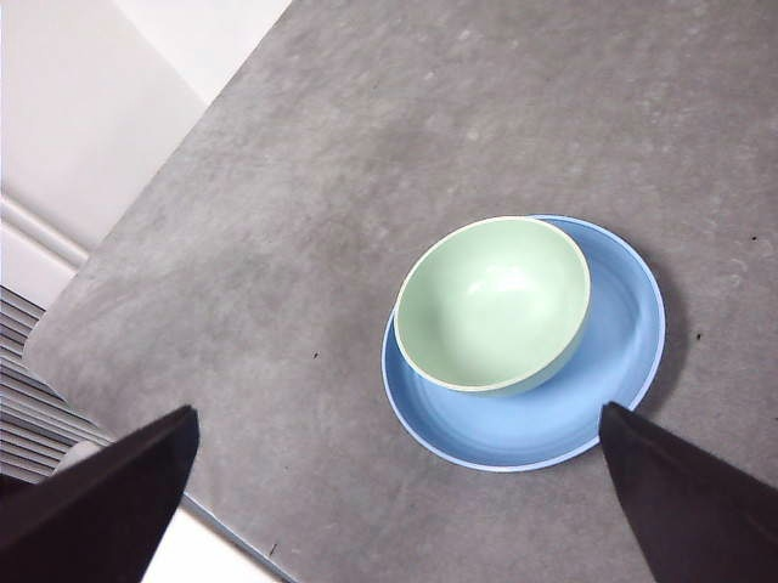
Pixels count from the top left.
> Say which of the green bowl at pixel [492, 304] and the blue plate at pixel [533, 430] is closer to the gripper's fingertips. Answer in a sentence.
For the green bowl at pixel [492, 304] versus the blue plate at pixel [533, 430], the item nearer the tool tip is the blue plate.
